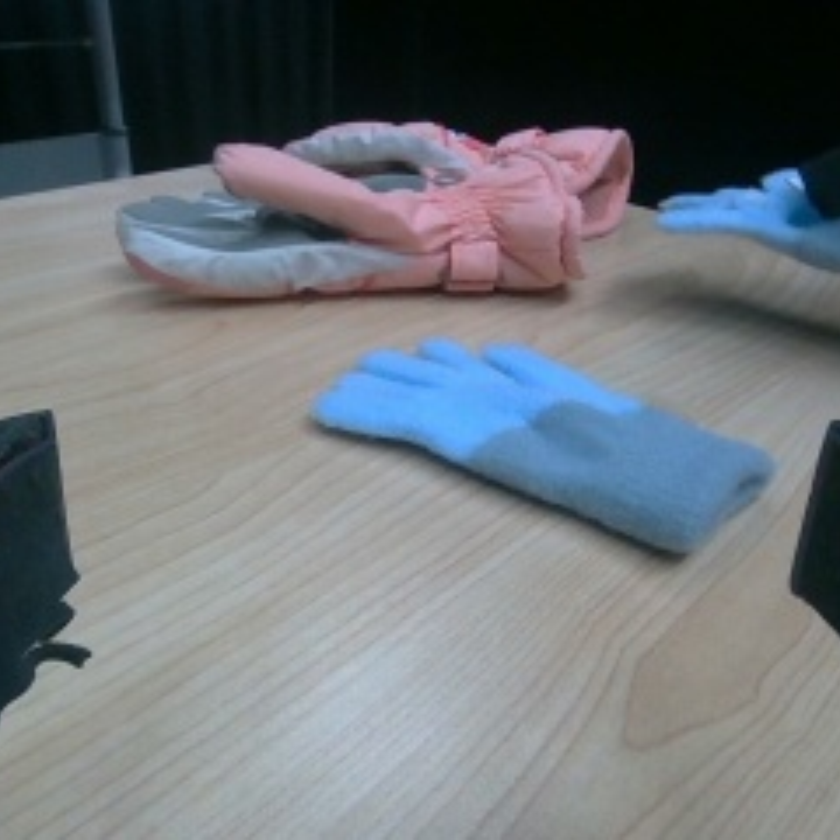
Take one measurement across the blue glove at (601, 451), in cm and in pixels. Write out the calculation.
Actual size ≈ 12.9 cm
Endpoints: (361, 363), (742, 503)
Size in the image = √((742 − 361)² + (503 − 363)²) = 406 px
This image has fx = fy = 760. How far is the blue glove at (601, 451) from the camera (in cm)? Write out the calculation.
Distance = focal length × actual size / size in the image = 760 × 12.9 / 406 = 24.1 cm
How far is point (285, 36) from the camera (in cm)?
116.0
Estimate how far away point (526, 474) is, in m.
0.21
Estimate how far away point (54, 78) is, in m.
1.08
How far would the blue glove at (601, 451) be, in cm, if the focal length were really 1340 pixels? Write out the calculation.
Distance = focal length × actual size / size in the image = 1340 × 12.9 / 406 = 42.6 cm
